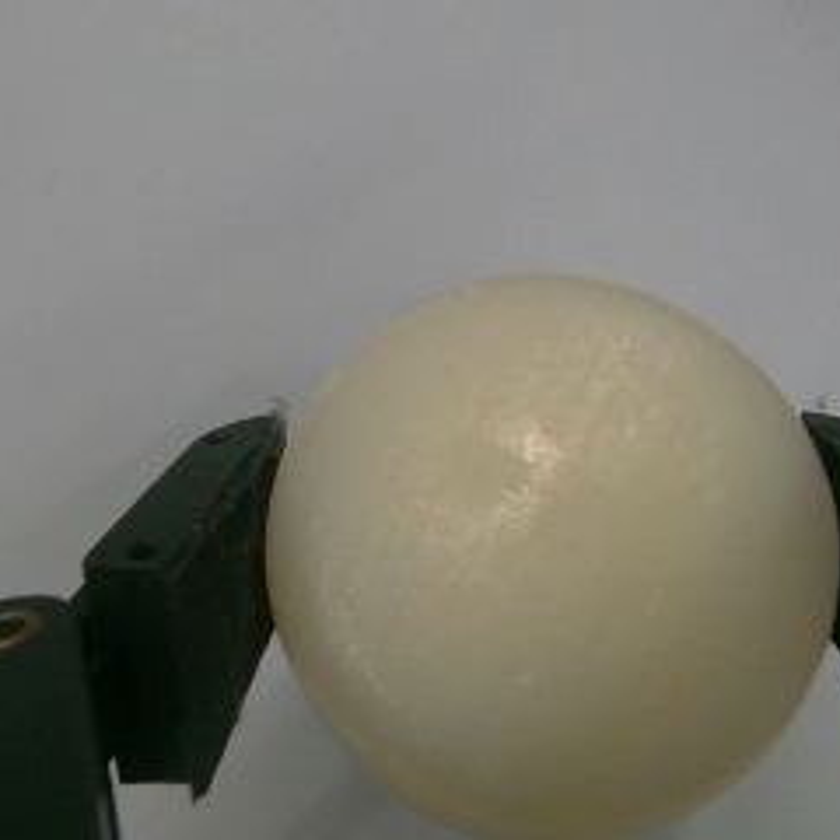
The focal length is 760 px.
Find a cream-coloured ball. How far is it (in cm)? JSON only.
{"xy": [554, 537], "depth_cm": 7.2}
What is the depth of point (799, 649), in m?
0.08
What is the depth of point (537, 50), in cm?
21.7
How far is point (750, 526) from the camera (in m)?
0.07
